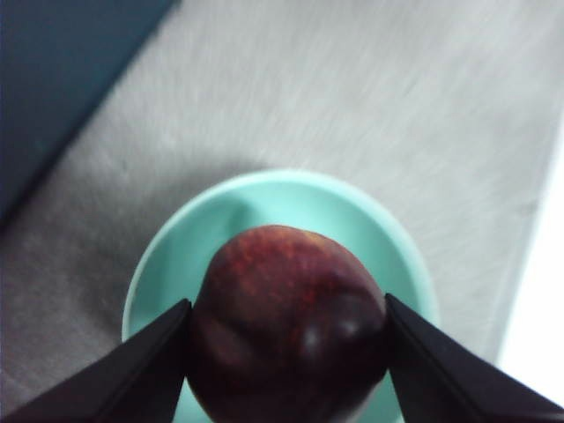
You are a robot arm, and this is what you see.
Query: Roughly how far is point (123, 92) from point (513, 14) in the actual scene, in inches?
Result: 11 in.
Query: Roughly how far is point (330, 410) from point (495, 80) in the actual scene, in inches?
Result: 11 in.
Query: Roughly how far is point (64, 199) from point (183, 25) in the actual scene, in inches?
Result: 5 in.
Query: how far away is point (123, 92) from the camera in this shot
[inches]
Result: 9 in.
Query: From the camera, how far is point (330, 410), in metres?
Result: 0.10 m.
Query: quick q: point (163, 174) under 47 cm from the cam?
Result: Yes.
